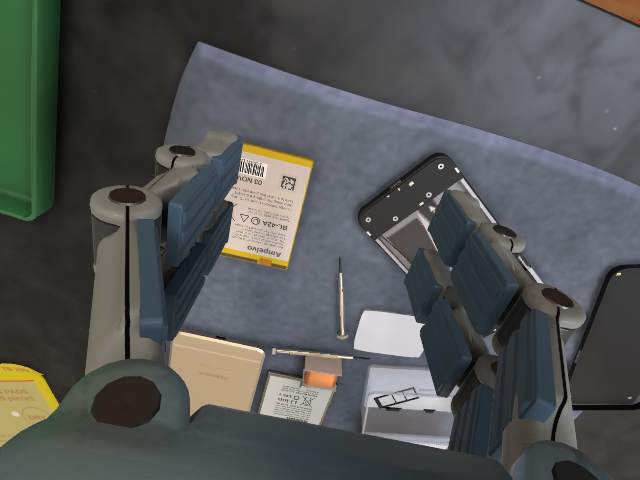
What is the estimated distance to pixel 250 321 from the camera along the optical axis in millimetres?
316

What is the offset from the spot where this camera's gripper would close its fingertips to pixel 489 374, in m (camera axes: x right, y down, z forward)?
(0.044, 0.040, -0.039)

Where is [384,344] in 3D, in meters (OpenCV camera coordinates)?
(0.053, 0.086, 0.320)

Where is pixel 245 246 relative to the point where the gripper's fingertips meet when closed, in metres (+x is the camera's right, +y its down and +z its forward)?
(-0.056, 0.007, 0.126)

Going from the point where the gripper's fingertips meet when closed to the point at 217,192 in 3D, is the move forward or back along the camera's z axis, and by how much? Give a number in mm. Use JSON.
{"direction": "back", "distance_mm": 20}

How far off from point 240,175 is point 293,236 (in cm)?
5.5

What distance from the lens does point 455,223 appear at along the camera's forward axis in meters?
0.14

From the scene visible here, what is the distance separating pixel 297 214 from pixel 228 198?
46mm

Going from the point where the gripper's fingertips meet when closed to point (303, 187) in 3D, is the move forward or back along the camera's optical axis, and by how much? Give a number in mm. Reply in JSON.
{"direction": "forward", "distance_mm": 102}

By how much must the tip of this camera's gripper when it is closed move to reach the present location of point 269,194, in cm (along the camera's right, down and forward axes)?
(-3.7, -2.7, 10.5)

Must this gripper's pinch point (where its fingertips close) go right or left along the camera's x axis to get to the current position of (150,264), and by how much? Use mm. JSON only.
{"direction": "left", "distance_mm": 36}

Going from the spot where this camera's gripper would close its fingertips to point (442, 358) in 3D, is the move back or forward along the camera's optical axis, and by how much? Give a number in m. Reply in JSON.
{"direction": "back", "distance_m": 0.024}

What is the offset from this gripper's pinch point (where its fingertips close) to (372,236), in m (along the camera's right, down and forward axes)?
(0.032, 0.000, 0.116)

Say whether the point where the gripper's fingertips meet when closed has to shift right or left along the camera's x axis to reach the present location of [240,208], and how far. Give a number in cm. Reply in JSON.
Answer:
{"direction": "left", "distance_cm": 5.7}

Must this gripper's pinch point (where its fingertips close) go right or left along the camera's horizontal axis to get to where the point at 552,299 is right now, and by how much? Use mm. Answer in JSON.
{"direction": "right", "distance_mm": 53}

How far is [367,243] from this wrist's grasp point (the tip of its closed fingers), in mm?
131

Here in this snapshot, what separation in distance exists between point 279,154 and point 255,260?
81 millimetres

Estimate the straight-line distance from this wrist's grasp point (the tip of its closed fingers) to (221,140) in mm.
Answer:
52

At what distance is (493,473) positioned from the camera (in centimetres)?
5.6

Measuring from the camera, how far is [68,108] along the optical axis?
0.779 ft
